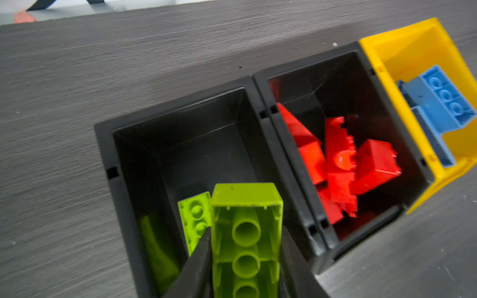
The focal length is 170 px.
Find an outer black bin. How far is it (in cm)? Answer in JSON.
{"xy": [202, 140], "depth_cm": 19.6}
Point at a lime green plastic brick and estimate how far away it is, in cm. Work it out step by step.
Position in the image: (246, 205)
Endpoints: (211, 240), (280, 240)
Apparent span = 280 - 211 = 69 px
Physical span ≈ 3.0 cm
Depth = focal length * physical span / apparent span = 170 * 3.0 / 69 = 7.4 cm
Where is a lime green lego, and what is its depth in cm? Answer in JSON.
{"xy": [159, 250], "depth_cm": 12.5}
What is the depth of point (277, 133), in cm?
12.9
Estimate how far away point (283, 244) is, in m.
0.077
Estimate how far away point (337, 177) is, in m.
0.137
